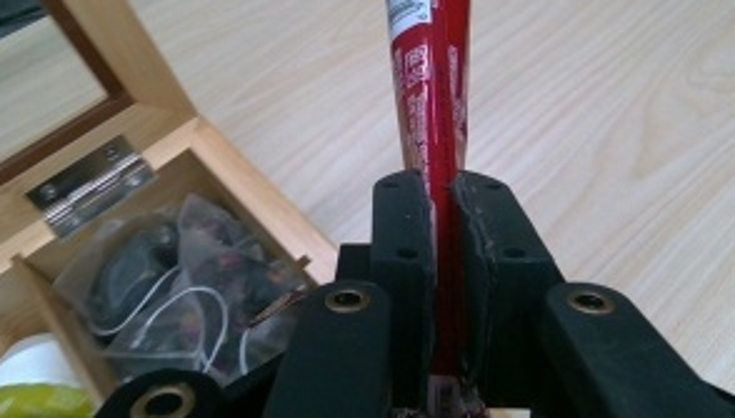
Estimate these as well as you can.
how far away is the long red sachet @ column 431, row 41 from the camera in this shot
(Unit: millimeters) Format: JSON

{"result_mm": 110}

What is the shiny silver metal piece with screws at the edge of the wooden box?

A metal hinge

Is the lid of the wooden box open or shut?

The lid of the wooden box is open.

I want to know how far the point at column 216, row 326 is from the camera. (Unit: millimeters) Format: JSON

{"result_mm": 181}

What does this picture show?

A black robotic gripper holds a shiny red tube-like packet above a light wood-grain surface, beside a wooden box with clear bags inside.

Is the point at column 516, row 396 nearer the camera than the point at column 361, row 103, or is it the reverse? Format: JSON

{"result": "point at column 516, row 396"}

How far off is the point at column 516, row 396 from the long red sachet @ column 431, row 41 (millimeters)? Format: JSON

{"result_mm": 69}

